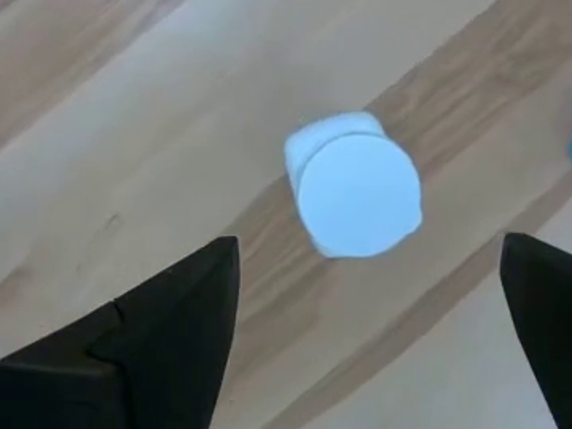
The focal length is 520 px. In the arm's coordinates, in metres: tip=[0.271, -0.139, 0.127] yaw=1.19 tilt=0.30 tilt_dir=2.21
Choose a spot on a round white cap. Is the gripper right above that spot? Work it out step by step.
Round white cap: at (359, 185)
Spot straight below the gripper: (329, 215)
Error right in the image ≈ 0.009 m
Error up in the image ≈ 0.009 m
Image right, in the arm's axes = (cos(yaw), sin(yaw)) = (cos(1.19), sin(1.19)) = (0.372, 0.928)
Image up, in the arm's axes = (-sin(yaw), cos(yaw)) = (-0.928, 0.372)
Move = error right × image right + error up × image up = 0.009 × (0.372, 0.928) + 0.009 × (-0.928, 0.372) = (-0.005, 0.012) m
New position = tip + move = (0.271, -0.139) + (-0.005, 0.012) = (0.266, -0.127) m
Length of the move = √((-0.005)² + 0.012²) = 0.013 m
Lined up (within 0.02 m)? 0.013 < 0.02, so yes
